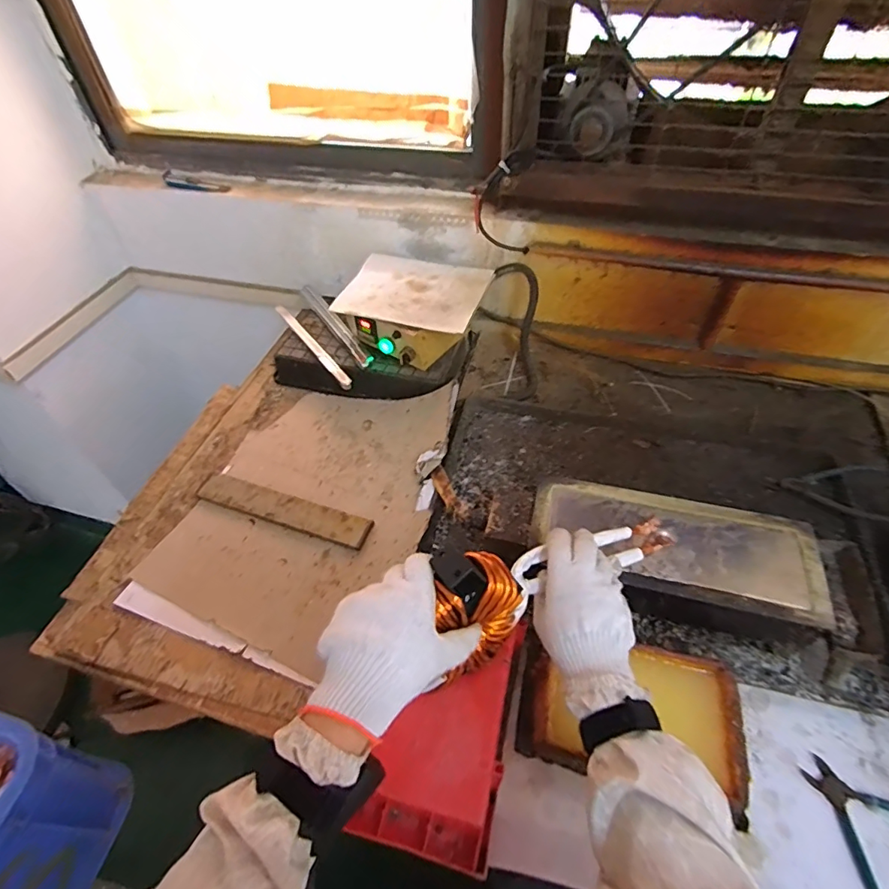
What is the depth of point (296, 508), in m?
0.78
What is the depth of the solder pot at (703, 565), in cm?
63.1
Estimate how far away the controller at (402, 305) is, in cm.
92.8
